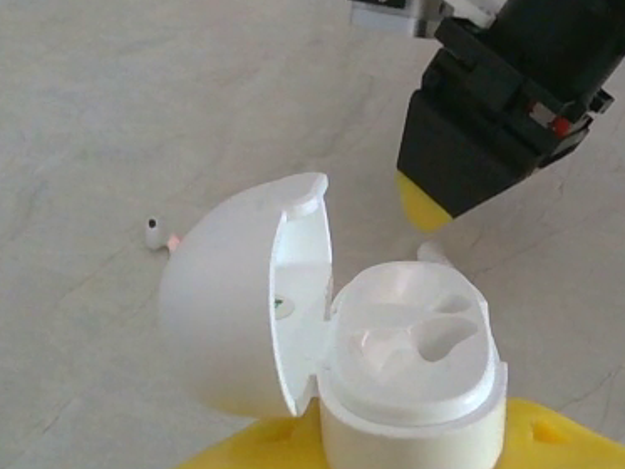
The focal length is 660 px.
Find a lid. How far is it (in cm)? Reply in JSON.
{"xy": [247, 280], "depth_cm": 6.6}
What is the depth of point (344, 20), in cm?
50.0
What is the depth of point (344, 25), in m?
0.495
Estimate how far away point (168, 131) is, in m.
0.386
